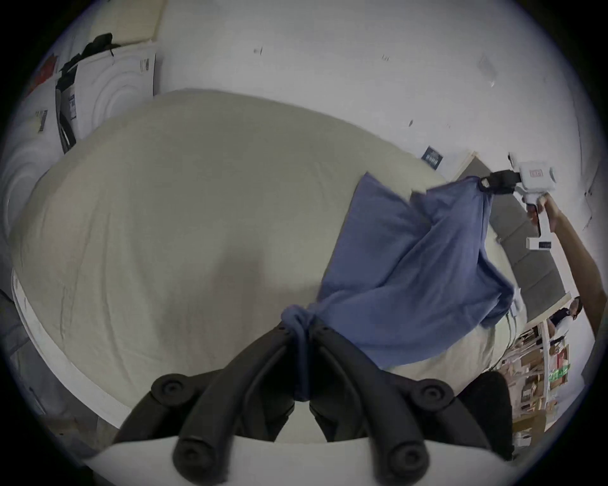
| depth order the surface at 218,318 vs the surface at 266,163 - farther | The surface at 266,163. |
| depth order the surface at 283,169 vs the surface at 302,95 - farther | The surface at 302,95. |
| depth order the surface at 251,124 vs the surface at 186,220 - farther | The surface at 251,124. |
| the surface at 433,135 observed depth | 33.7 inches. |
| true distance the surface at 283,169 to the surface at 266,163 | 1.3 inches. |
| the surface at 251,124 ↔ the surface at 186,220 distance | 14.5 inches. |
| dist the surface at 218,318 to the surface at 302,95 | 42.3 inches. |
